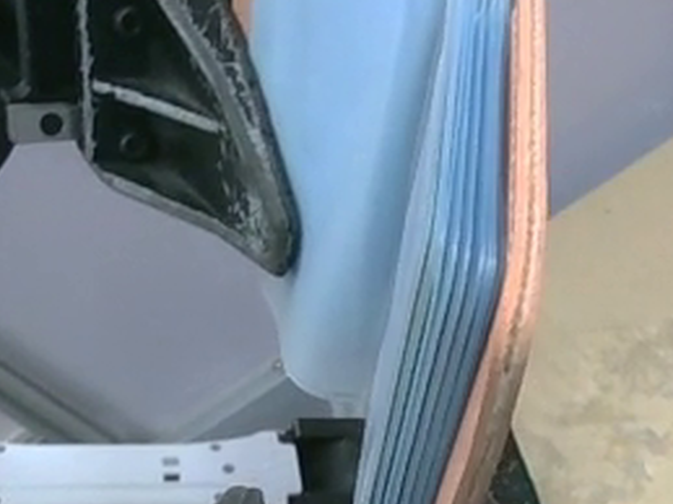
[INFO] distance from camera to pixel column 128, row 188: 10.2 inches
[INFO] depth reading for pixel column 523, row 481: 25.0 inches
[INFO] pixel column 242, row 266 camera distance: 31.9 inches
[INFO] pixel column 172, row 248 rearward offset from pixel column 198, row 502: 11.3 inches
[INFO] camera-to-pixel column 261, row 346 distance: 34.1 inches
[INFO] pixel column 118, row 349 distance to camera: 33.2 inches
